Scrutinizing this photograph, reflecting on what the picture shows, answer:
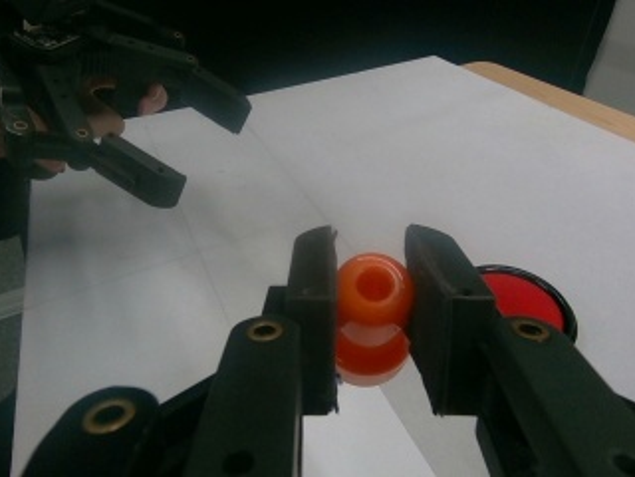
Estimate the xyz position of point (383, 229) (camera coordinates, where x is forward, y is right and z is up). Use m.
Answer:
(0.305, 0.047, 0.006)

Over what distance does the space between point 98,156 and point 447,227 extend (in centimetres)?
21.9

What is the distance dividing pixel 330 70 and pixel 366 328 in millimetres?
636

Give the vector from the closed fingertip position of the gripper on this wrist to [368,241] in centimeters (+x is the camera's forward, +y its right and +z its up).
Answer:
(18.3, 2.2, 0.4)

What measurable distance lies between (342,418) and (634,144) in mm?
369

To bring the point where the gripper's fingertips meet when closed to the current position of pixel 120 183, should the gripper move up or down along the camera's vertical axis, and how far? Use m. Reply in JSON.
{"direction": "up", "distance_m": 0.032}

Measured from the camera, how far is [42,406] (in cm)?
21.4

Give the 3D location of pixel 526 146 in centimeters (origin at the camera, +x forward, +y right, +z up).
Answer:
(38.3, 19.0, 8.4)

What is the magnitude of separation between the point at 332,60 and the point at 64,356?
580 millimetres

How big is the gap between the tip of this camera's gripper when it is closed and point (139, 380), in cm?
16.5

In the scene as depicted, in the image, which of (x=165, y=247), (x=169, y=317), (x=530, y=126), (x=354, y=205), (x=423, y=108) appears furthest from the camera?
(x=423, y=108)

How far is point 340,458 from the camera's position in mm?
186

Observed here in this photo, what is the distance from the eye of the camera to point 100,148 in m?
0.196

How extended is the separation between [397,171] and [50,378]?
27.8cm

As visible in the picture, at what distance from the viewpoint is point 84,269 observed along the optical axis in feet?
0.950

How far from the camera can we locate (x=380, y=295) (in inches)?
3.63

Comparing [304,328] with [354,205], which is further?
[354,205]

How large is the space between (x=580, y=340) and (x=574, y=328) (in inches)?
0.63

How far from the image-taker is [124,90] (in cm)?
26.3

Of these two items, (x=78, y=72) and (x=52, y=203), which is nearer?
(x=78, y=72)

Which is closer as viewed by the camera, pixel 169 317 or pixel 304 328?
pixel 304 328

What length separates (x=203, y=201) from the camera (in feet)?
1.122

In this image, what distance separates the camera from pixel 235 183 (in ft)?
1.181

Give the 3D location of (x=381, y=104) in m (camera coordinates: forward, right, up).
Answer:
(0.467, 0.071, 0.146)

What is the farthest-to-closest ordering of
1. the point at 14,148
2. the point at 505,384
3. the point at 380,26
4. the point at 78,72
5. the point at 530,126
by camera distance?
the point at 380,26 > the point at 530,126 > the point at 78,72 > the point at 14,148 > the point at 505,384

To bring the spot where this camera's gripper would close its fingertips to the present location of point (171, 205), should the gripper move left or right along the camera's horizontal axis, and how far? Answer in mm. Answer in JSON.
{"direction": "left", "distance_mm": 83}

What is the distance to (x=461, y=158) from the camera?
373mm
